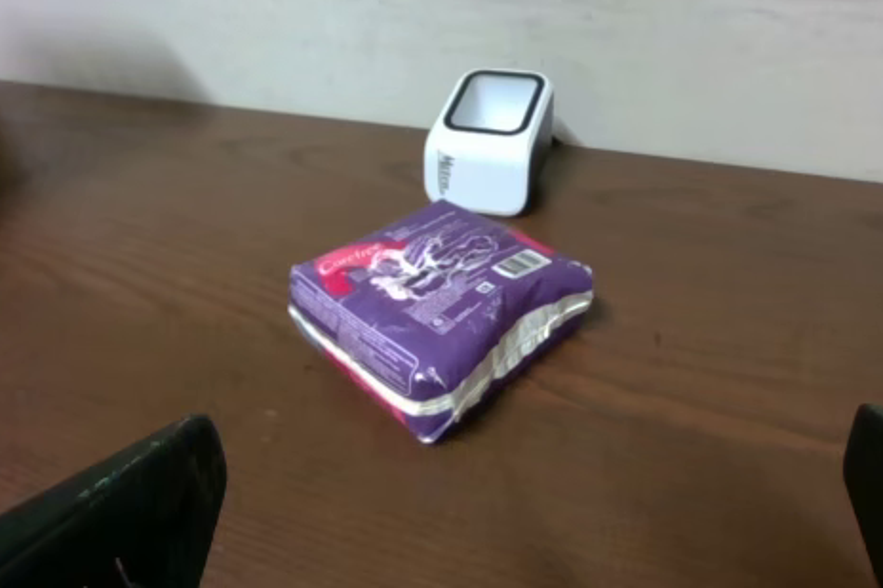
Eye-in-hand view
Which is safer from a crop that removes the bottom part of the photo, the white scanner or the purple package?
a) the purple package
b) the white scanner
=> b
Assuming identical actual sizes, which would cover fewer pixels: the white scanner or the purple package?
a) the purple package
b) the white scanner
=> b
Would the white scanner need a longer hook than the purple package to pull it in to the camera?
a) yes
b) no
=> a
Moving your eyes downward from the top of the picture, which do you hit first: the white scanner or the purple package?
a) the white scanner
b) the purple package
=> a
